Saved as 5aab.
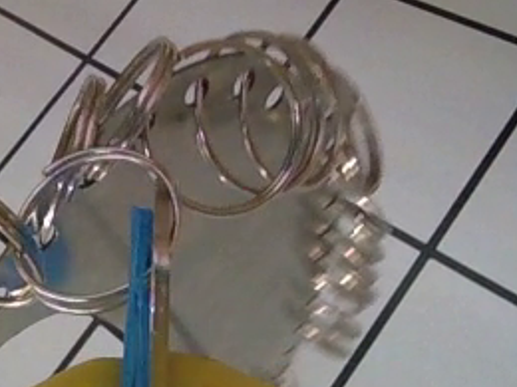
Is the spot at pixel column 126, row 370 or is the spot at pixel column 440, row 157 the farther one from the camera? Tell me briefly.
It would be the spot at pixel column 440, row 157.
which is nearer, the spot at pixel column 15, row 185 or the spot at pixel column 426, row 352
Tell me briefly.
Pretty sure it's the spot at pixel column 426, row 352.
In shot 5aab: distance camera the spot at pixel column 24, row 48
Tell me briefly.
0.423 m from the camera.
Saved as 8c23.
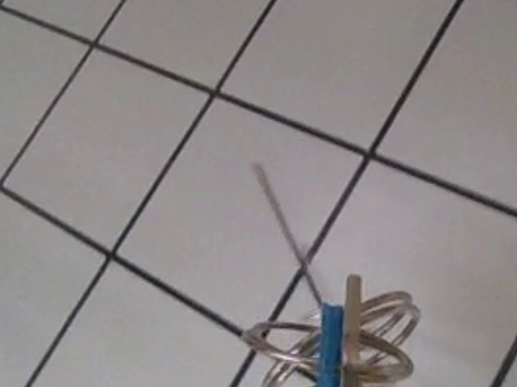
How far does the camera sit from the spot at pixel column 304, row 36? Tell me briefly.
It's roughly 0.404 m from the lens.
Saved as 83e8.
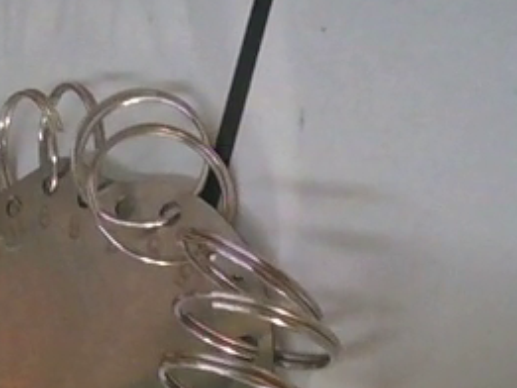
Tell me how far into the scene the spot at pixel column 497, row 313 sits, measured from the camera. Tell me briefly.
Around 0.096 m.
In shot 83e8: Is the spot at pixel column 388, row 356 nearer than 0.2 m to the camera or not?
yes
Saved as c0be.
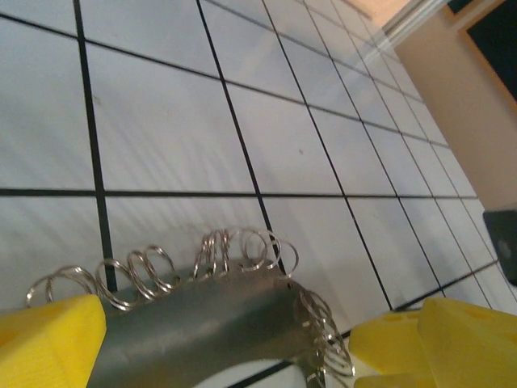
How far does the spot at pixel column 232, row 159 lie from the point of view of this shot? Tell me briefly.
Maybe 0.216 m.
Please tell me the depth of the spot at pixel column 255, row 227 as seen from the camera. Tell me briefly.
Roughly 0.201 m.
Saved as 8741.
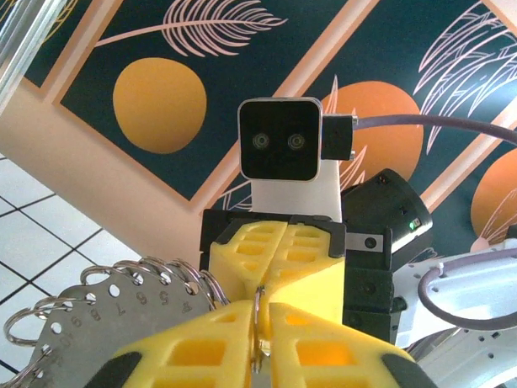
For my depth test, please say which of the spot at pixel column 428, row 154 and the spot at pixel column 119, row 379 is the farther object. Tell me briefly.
It's the spot at pixel column 428, row 154.
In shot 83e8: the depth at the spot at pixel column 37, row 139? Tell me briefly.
0.153 m from the camera.
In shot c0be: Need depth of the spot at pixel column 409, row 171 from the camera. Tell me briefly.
Roughly 0.400 m.
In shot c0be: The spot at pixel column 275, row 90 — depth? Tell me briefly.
The depth is 0.291 m.
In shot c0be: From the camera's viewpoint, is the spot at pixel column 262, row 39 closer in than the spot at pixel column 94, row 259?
no
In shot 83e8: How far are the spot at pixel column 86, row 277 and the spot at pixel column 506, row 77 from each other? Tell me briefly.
I'd say 0.073 m.
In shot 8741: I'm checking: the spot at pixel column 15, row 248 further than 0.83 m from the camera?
no
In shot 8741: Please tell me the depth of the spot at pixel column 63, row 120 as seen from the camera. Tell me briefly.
About 0.636 m.
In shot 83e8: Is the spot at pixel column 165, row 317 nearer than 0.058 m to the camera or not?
no
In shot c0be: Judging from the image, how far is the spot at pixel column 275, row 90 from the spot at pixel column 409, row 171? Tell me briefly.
My estimate is 0.215 m.
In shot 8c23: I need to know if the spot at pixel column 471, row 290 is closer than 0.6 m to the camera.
yes
